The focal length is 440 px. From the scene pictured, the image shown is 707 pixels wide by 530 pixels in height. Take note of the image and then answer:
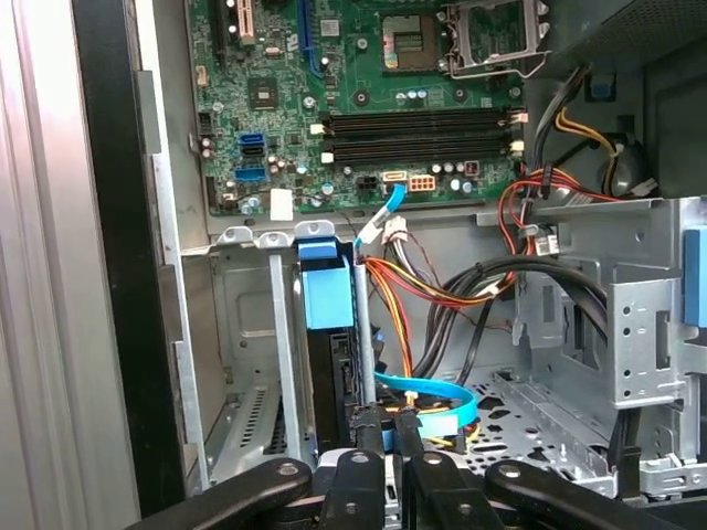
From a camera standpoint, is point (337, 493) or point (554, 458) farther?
point (554, 458)

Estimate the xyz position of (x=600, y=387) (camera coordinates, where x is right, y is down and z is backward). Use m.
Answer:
(0.156, 0.074, -0.274)

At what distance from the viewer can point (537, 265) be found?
27.9 centimetres

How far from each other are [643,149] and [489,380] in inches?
8.97

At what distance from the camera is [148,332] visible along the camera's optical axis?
0.173m

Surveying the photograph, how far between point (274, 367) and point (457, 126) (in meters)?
0.237

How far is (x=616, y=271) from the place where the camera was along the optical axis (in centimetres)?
24.9

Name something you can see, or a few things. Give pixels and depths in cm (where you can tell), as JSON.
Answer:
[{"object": "blue data cable", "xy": [468, 407]}, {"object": "motherboard", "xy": [366, 99], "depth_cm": 32.7}]

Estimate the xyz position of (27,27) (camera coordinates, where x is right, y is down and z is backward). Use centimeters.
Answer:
(-23.8, -17.7, -31.5)

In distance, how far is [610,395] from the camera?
0.692 ft

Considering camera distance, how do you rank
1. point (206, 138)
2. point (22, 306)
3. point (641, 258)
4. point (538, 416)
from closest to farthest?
1. point (641, 258)
2. point (538, 416)
3. point (206, 138)
4. point (22, 306)

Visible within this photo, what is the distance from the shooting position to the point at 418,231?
0.352 metres

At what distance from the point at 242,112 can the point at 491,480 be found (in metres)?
0.298

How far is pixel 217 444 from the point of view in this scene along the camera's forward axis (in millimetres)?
252

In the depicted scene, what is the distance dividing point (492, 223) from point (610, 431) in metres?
0.167

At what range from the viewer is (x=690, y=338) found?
0.209 meters

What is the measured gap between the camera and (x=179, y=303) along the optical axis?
0.180 metres

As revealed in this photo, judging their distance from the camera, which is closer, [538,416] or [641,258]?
[641,258]
